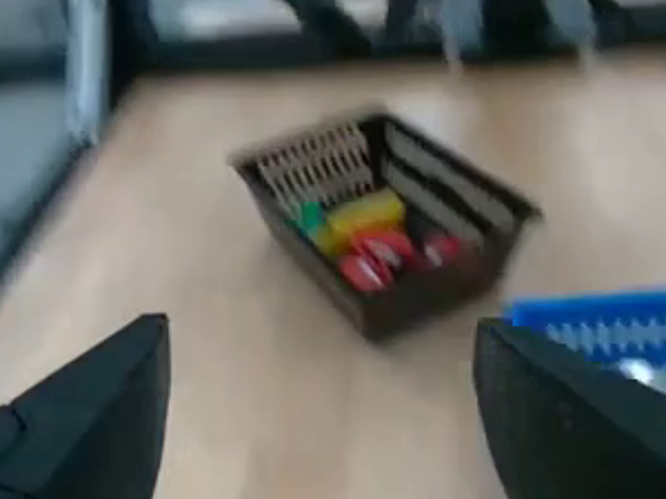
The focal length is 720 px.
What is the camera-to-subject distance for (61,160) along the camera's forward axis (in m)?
0.571

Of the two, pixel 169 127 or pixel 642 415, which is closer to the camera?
pixel 642 415

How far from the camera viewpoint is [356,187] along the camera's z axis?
0.485 metres

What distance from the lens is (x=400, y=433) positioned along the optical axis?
1.100ft

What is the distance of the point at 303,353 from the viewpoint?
380 mm

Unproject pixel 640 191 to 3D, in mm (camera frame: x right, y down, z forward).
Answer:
(188, -36, 465)

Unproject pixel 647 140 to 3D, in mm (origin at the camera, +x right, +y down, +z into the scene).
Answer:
(211, -74, 508)

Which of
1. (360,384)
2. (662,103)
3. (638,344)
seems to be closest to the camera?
(638,344)

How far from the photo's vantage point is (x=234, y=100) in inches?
24.47

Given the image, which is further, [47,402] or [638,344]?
[638,344]

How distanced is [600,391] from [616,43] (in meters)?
0.603

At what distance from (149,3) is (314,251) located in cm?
39.7

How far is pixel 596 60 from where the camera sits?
0.607 metres

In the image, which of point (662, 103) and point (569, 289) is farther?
point (662, 103)

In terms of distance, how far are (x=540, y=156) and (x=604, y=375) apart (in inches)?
17.37

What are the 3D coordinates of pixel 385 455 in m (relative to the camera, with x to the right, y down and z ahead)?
(0.022, 0.091, 0.327)

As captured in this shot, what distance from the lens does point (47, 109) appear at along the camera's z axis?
2.181 ft

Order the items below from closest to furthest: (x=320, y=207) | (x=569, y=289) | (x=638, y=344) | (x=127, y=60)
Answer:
(x=638, y=344) < (x=569, y=289) < (x=320, y=207) < (x=127, y=60)

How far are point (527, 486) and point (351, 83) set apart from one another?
1.831 ft

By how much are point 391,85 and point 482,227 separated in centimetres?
24.1

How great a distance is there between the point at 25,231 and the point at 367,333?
0.270m

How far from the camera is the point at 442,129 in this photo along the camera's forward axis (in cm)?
54.8

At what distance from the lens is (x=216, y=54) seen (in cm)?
66.5
